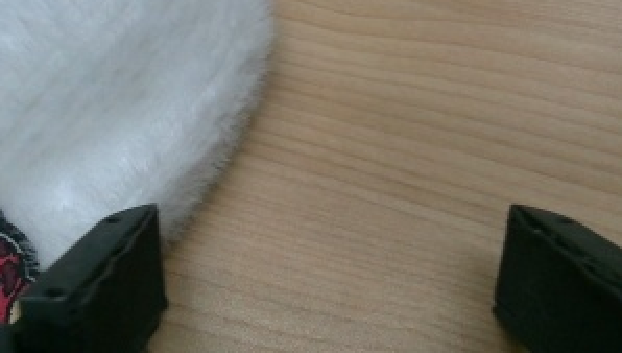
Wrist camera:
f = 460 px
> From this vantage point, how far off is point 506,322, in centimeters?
9.7 cm
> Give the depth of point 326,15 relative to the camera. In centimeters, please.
15.2 cm
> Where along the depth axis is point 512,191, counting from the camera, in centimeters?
11.8 cm
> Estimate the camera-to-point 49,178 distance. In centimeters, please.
10.0 cm
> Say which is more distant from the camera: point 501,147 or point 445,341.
point 501,147
